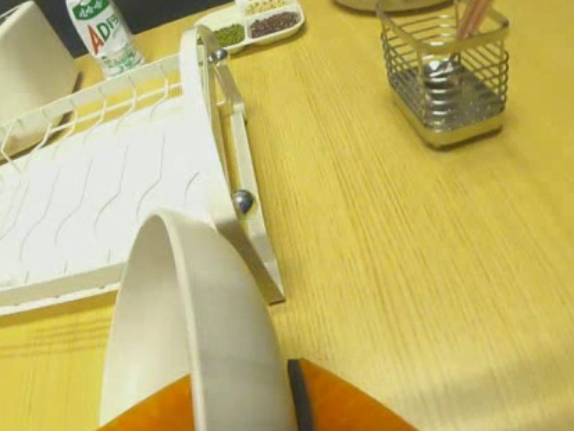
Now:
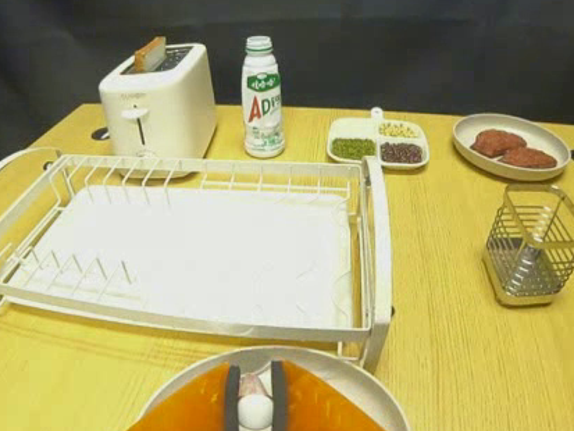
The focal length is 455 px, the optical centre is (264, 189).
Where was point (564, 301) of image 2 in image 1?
[517, 120]
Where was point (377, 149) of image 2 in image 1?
[246, 30]
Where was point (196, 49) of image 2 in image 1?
[23, 6]
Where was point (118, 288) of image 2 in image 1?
[0, 276]
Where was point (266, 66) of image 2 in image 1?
out of view
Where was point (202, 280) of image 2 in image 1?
[75, 236]
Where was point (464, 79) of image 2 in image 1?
out of view
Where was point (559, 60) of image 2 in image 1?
out of view
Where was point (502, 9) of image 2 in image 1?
out of view
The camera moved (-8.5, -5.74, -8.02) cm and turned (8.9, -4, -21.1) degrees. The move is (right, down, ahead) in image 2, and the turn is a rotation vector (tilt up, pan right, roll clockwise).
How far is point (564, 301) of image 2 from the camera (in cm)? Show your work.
Same point in image 1: (517, 120)
Lens distortion: too large to triangulate
Estimated depth ≈ 34.9 cm
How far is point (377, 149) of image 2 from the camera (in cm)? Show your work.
Same point in image 1: (246, 30)
Lens distortion: too large to triangulate
Estimated depth ≈ 66.6 cm
